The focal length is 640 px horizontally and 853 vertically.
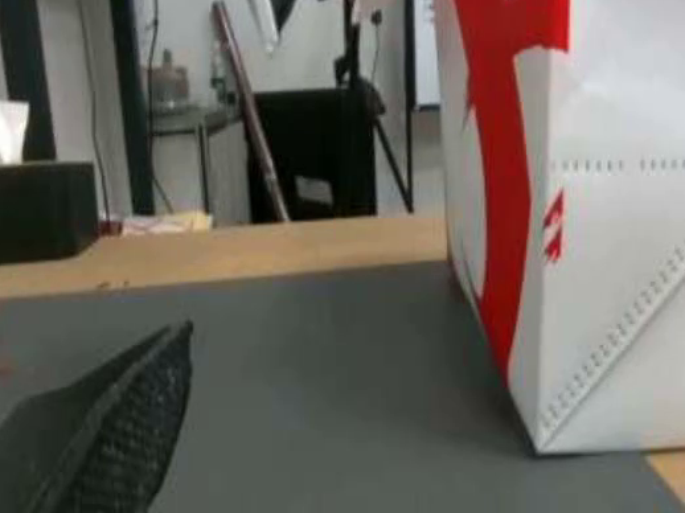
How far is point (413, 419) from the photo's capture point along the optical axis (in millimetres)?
318

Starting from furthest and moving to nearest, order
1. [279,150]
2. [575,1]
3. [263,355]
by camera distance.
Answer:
1. [279,150]
2. [263,355]
3. [575,1]

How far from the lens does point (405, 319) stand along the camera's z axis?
0.458 m

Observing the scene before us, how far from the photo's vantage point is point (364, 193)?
7.899 ft

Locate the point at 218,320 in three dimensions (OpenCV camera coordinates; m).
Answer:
(-0.093, 0.037, 0.497)

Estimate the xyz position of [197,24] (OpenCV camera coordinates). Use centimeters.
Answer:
(-56.5, -68.5, 264.5)

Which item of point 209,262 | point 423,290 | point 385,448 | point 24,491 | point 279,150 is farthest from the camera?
point 279,150

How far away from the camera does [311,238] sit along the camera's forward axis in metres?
0.732

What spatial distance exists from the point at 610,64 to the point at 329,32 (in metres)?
2.497

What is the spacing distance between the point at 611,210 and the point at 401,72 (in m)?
2.425

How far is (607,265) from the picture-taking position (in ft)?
0.839

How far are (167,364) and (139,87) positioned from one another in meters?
1.432

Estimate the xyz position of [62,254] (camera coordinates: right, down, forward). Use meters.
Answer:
(-0.302, 0.000, 0.727)

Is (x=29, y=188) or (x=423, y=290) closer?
(x=423, y=290)

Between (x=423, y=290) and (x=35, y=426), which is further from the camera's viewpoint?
(x=423, y=290)

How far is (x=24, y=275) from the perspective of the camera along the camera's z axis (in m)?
0.668

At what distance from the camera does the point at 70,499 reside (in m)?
0.083

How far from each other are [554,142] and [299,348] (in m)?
0.221

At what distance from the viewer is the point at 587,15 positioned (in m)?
0.246

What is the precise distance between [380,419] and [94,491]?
9.54 inches

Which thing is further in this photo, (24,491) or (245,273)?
(245,273)

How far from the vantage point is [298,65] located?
2.693 m

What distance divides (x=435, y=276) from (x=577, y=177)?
30.2 cm
